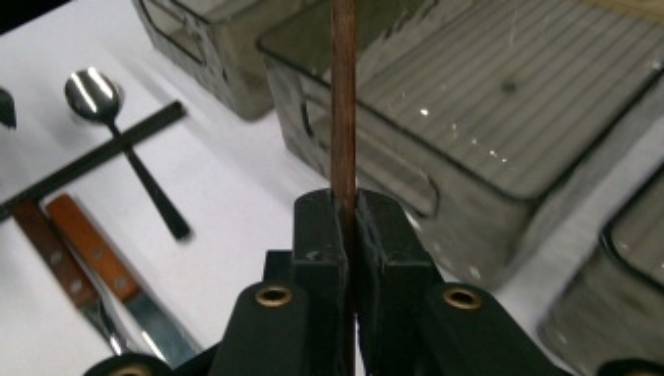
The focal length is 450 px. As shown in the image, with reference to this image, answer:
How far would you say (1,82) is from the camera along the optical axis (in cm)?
36.3

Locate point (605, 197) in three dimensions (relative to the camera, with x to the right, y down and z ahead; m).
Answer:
(0.136, 0.005, 0.232)

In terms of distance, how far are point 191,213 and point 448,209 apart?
149mm

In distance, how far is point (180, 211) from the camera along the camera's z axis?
0.258 metres

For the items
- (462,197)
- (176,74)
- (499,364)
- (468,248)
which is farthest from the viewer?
(176,74)

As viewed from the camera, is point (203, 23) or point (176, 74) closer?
point (203, 23)

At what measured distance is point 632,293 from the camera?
135mm

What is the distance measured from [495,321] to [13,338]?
25.2cm

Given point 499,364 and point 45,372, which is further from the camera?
point 45,372

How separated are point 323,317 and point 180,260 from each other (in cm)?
18.3

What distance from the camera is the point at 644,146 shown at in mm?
248

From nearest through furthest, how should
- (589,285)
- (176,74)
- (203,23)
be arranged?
(589,285)
(203,23)
(176,74)

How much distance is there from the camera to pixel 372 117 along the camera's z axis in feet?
0.590

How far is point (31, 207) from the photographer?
258 millimetres

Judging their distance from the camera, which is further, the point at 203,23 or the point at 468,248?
the point at 203,23

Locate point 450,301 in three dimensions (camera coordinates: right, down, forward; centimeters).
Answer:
(1.8, 1.7, 6.9)

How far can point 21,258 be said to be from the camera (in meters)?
0.248

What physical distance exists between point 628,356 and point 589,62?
20.7 cm

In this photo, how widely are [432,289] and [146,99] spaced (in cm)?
31.2

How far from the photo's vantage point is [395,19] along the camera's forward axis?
29.2 cm

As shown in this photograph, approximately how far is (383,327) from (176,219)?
0.203 meters

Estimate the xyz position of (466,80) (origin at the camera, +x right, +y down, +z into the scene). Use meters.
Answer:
(0.087, -0.070, 0.297)

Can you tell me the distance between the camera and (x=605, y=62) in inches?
11.56
